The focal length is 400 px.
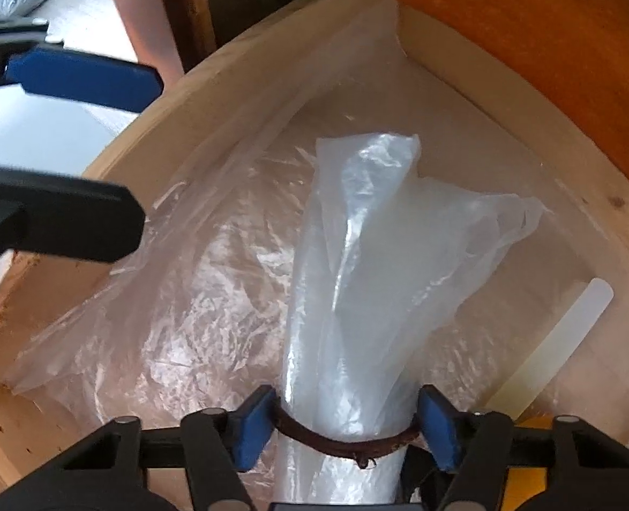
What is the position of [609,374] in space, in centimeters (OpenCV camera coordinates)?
(20.0, 7.6, 20.8)

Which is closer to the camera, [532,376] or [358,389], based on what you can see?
[358,389]

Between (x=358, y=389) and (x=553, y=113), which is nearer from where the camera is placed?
(x=358, y=389)

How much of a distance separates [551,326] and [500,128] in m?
0.14

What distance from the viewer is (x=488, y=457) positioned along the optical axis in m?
0.07

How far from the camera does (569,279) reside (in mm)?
226

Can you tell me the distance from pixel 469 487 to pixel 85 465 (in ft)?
0.26

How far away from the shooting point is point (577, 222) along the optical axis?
235 mm

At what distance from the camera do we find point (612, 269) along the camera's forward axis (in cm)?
22.8

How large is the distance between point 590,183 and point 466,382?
0.17m

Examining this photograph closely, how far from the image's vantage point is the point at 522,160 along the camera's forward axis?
0.797 ft

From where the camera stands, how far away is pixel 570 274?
0.23 meters

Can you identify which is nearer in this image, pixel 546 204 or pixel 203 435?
pixel 203 435

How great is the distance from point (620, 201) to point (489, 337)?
140 mm

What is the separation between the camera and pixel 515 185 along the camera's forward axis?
0.24 meters

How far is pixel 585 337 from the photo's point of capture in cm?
21.6

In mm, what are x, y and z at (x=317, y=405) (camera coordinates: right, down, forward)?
(1, 50, 127)
